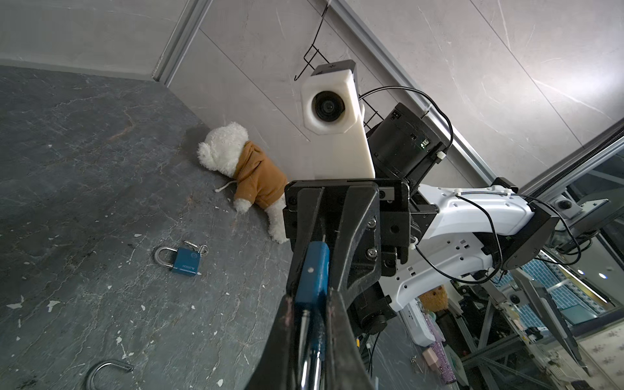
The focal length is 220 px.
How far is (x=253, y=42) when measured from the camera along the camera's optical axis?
63.1 centimetres

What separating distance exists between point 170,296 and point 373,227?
310 millimetres

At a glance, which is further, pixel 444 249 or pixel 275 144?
pixel 275 144

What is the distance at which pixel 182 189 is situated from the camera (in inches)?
17.46

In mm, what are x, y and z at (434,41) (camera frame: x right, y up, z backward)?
(314, 342, -558)

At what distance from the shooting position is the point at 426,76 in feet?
1.913

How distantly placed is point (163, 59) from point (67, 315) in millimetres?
663

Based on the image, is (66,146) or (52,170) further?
(66,146)

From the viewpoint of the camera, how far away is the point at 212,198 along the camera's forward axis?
48.8 centimetres

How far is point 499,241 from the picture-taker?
0.362 m

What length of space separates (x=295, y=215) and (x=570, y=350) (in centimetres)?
77.4

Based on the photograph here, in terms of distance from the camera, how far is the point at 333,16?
575 mm

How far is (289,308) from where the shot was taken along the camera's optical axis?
2.99 inches

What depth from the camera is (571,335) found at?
0.500 meters

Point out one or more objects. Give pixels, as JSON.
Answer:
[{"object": "silver shackle", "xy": [305, 331]}]

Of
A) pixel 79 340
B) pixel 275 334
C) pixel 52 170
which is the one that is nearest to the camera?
pixel 275 334

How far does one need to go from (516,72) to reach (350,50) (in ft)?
1.383

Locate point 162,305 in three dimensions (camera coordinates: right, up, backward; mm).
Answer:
(-200, -151, -293)
